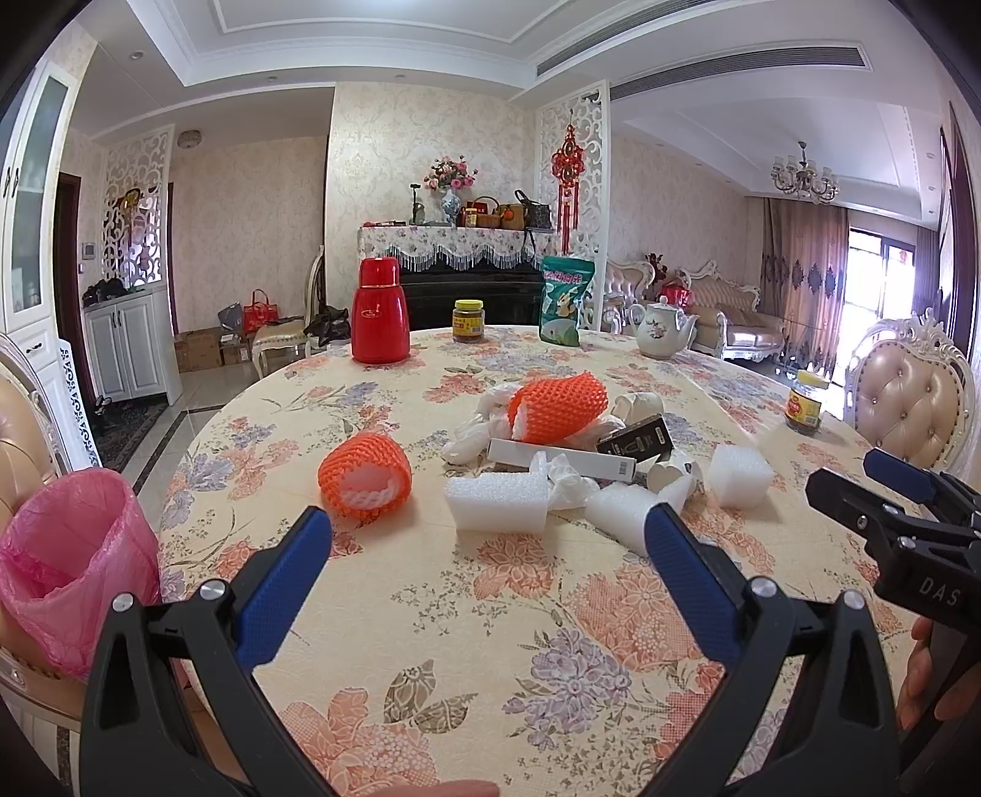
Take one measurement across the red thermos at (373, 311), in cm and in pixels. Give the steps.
Physical span ≈ 12.5 cm
Opposite edges: (351, 312), (407, 310)
Apparent span = √((407 − 351)² + (312 − 310)²) = 56 px
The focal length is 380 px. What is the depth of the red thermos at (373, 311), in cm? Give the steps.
Distance from the camera = focal length × physical span / apparent span = 380 × 12.5 / 56 = 84.8 cm
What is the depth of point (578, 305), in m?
0.987
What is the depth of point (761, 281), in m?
4.438
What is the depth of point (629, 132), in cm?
304.1
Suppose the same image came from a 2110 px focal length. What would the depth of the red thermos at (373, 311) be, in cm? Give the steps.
Distance from the camera = focal length × physical span / apparent span = 2110 × 12.5 / 56 = 471.0 cm
